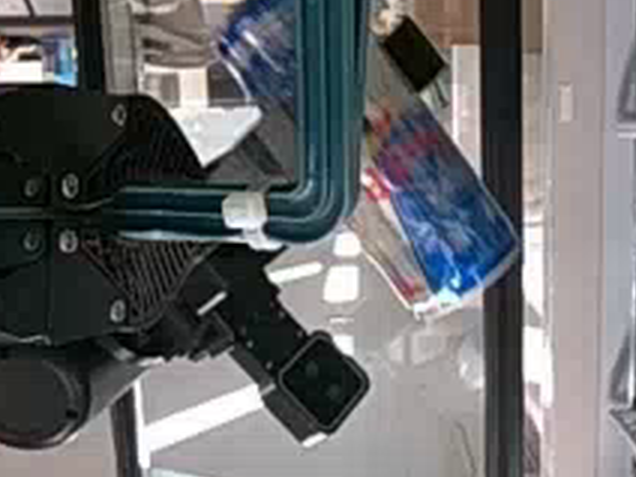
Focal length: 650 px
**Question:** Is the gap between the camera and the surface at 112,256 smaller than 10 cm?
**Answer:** no

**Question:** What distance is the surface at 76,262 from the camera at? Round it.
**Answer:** 16 cm

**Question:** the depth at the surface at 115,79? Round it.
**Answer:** 153 cm

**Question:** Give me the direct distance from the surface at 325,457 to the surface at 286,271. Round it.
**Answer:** 45 cm

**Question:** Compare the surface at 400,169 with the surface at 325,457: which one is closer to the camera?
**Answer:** the surface at 400,169

